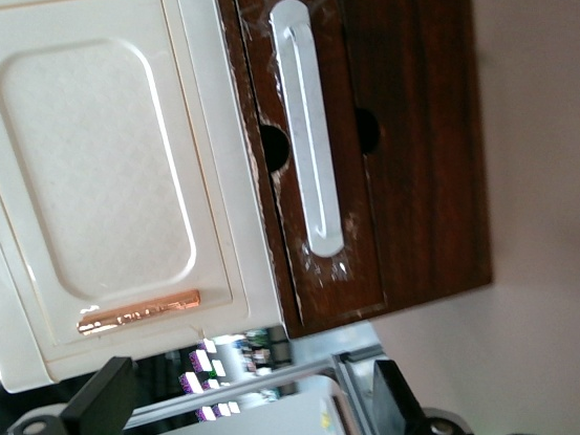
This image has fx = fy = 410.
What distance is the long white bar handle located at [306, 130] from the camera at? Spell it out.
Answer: thirty-two centimetres
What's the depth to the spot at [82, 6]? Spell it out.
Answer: twenty-nine centimetres
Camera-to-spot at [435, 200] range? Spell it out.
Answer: thirty-eight centimetres
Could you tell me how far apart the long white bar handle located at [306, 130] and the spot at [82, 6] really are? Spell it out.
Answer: nineteen centimetres
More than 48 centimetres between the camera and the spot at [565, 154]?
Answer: no
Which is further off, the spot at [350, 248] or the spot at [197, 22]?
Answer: the spot at [350, 248]
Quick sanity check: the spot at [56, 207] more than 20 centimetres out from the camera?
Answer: yes
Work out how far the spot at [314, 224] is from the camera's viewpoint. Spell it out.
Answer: thirty-five centimetres
